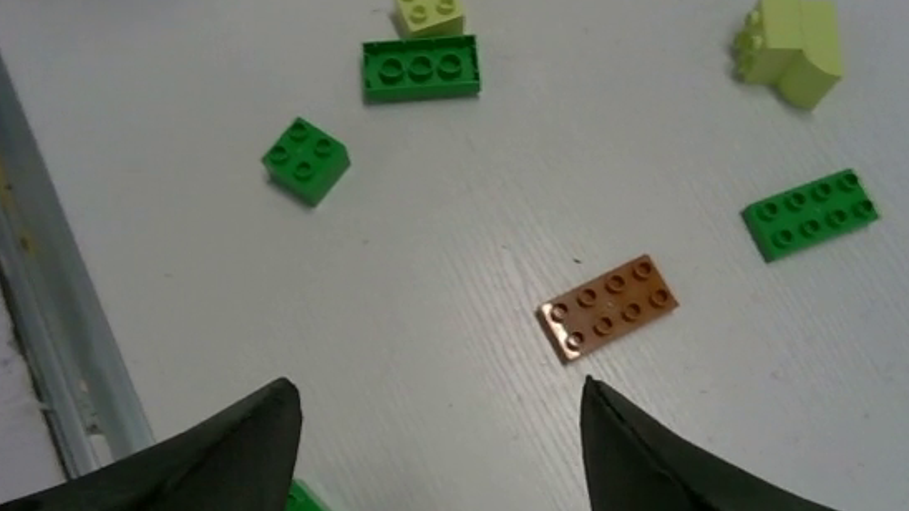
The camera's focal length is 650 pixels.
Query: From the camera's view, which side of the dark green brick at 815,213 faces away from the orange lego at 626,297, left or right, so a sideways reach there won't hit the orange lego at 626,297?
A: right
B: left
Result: A
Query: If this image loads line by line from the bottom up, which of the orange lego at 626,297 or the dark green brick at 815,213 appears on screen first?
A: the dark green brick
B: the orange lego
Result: B
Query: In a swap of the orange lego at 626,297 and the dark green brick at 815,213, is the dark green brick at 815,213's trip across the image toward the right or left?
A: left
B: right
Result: A
